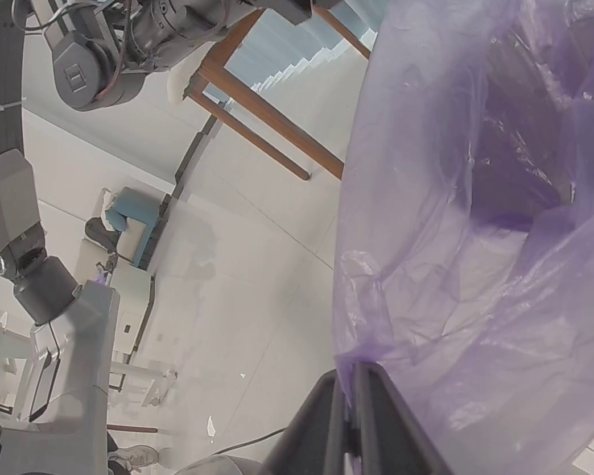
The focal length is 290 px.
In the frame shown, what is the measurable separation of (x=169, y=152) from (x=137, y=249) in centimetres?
119.3

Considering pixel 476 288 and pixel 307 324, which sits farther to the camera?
pixel 307 324

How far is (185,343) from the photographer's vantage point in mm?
1316

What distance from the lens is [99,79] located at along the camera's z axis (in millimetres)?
208

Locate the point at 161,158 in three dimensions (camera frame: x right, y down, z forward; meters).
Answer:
(-1.650, -0.915, 3.420)

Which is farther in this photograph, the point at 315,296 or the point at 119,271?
the point at 119,271

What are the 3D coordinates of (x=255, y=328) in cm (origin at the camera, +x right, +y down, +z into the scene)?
(-12.0, 25.4, 83.0)

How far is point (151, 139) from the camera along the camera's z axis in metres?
3.27

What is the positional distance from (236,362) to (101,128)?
10.886 ft

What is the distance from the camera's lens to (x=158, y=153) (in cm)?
337.4

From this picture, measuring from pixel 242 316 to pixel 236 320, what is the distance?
44 millimetres

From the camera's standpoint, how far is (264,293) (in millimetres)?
856

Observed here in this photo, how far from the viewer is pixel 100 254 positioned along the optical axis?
290.6 cm

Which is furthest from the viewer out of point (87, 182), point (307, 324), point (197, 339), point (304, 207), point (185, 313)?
point (87, 182)

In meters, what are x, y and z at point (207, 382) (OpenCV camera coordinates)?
(-0.325, 0.503, 0.984)

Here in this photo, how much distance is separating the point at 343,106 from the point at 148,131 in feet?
10.28

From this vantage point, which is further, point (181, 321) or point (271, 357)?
point (181, 321)

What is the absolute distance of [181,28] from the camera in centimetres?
18.2

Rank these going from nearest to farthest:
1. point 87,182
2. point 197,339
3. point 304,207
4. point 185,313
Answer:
point 304,207
point 197,339
point 185,313
point 87,182

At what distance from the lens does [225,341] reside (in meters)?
0.98

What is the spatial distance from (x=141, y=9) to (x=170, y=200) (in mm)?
3707

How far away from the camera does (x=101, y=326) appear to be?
36.8cm

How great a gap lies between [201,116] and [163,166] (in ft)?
2.50
